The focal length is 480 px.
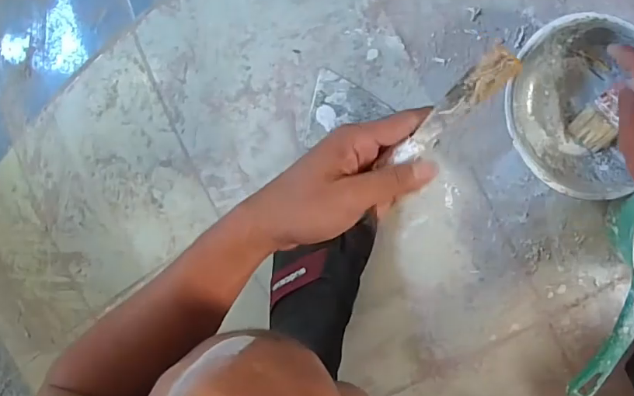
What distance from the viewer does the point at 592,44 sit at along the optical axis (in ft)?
1.485

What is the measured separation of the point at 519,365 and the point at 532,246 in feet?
0.543

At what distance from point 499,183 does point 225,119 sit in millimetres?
343

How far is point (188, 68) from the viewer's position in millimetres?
587

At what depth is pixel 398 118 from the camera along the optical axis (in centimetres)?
33.0

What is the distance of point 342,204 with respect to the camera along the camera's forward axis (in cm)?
32.2

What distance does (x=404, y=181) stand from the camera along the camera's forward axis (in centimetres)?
32.5

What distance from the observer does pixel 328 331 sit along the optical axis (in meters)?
0.536

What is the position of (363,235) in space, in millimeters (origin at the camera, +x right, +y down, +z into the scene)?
(53, 43, 548)

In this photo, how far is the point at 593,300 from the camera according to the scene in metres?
0.519

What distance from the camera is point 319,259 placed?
537 millimetres

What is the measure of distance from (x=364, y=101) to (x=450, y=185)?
139 millimetres

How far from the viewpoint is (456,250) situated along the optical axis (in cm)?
54.7

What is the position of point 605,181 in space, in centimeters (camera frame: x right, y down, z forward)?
(32.0, -1.9, 46.5)

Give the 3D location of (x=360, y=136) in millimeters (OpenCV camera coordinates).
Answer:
(30, -43, 333)
